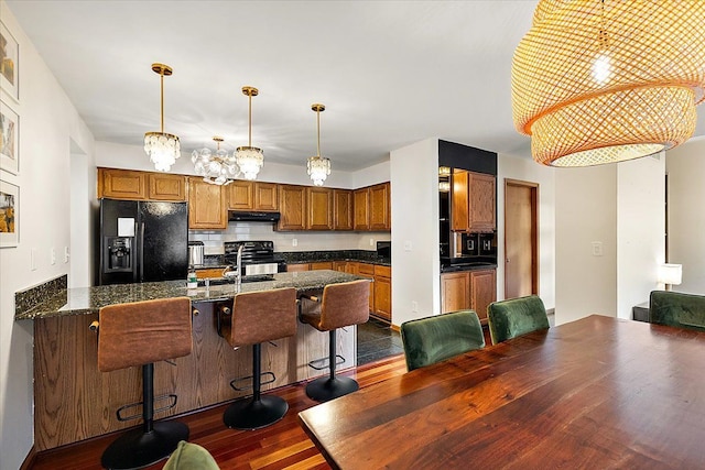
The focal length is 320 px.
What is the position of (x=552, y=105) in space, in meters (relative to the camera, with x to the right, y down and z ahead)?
(0.64, -0.41, 1.03)

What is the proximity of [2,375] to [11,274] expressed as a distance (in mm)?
475

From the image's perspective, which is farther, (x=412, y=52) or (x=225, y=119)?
(x=225, y=119)

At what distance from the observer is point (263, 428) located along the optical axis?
208 cm

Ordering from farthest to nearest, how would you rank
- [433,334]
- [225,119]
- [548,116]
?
[225,119] → [433,334] → [548,116]

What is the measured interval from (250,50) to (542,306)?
237cm

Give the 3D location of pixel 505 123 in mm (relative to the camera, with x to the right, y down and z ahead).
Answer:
(1546, -1128, 3277)

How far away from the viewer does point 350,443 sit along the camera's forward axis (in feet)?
2.78

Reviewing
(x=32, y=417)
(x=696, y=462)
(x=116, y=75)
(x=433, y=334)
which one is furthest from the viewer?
(x=116, y=75)

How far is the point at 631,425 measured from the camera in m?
0.91

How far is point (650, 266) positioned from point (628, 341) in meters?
2.59

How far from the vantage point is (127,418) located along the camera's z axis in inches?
78.3

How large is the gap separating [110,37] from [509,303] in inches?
108

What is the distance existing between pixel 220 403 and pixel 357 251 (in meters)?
3.80

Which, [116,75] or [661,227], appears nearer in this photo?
[116,75]

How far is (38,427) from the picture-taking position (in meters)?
1.86

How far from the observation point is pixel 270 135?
365cm

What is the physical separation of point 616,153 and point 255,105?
2542mm

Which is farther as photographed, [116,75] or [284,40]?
[116,75]

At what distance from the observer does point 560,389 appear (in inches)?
44.2

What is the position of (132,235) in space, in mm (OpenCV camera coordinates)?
(-2352, 0, 3461)

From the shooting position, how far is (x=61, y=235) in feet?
7.73

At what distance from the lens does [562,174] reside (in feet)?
11.4
